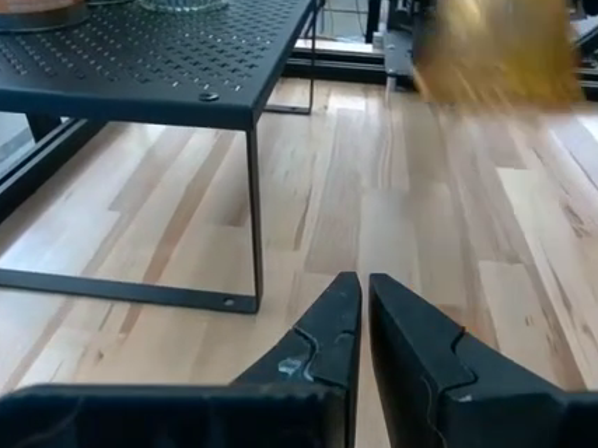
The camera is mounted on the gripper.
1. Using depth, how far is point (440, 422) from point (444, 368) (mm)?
7 mm
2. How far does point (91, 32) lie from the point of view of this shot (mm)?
299 mm
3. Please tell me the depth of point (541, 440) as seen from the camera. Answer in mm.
36 mm
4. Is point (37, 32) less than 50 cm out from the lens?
yes
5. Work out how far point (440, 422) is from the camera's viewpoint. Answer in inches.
2 in
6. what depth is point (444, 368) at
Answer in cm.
6 cm
